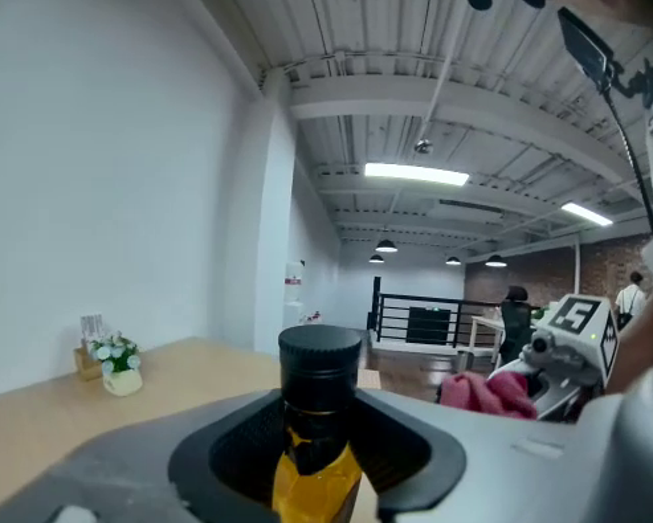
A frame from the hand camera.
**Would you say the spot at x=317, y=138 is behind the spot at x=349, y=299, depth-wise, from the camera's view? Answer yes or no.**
no

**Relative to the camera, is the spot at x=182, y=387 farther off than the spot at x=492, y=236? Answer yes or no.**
no

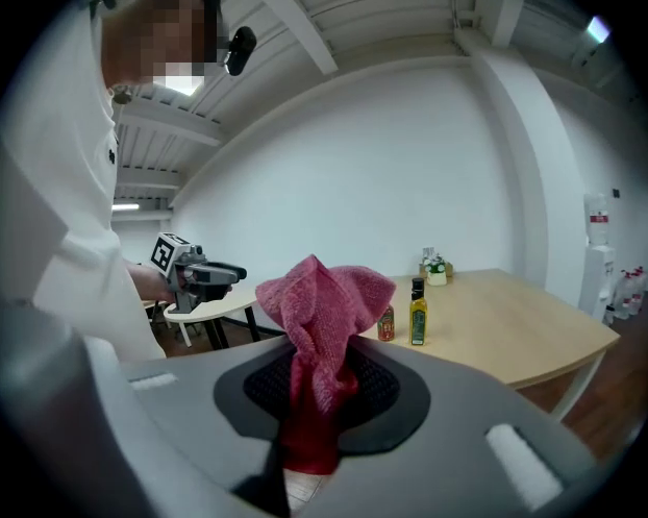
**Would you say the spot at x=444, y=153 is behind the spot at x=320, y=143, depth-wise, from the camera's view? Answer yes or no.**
no

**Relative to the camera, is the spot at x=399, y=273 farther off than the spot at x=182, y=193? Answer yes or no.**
no

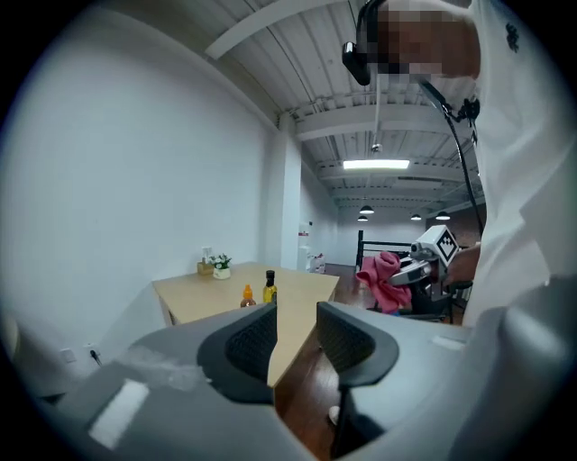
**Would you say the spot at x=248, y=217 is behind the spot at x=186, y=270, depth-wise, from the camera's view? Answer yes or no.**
yes

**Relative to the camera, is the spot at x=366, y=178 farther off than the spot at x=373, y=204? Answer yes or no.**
no

